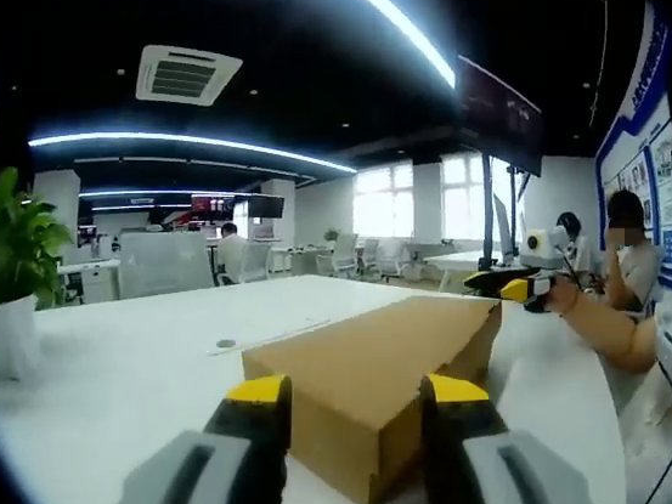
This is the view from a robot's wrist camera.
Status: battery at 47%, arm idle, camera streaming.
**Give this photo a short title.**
Gripper at a cardboard box

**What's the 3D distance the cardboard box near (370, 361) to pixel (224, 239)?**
2.68 metres.

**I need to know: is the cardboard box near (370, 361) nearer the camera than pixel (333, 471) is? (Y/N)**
N.

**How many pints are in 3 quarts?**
There are 6 pints in 3 quarts.

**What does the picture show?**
A gripper with yellow-tipped fingers is at a brown cardboard box on a white table in a bright office, with a few people and office chairs in the background.

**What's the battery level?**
The battery is at 47%.

